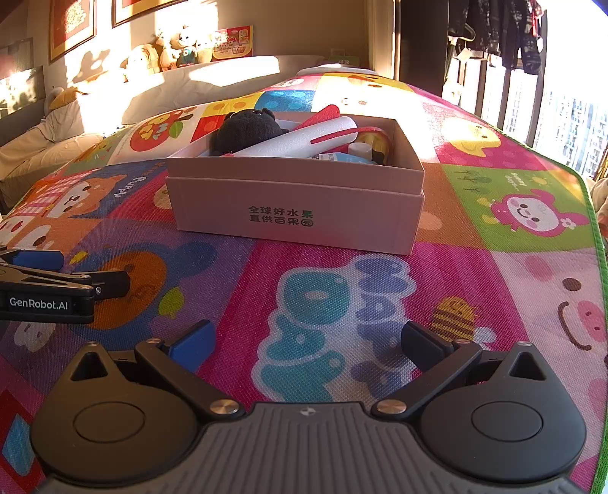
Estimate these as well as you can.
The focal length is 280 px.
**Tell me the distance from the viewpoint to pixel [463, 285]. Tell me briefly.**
The estimated depth of pixel [463, 285] from the camera is 0.179 metres.

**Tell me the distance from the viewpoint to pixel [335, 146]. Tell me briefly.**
The estimated depth of pixel [335, 146] from the camera is 0.254 metres.

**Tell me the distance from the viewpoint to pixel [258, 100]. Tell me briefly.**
The estimated depth of pixel [258, 100] from the camera is 0.434 metres.

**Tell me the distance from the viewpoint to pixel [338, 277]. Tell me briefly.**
The estimated depth of pixel [338, 277] from the camera is 0.186 metres.

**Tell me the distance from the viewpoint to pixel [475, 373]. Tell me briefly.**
The estimated depth of pixel [475, 373] from the camera is 0.076 metres.

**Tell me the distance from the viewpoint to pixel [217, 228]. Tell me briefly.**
The estimated depth of pixel [217, 228] from the camera is 0.218 metres.

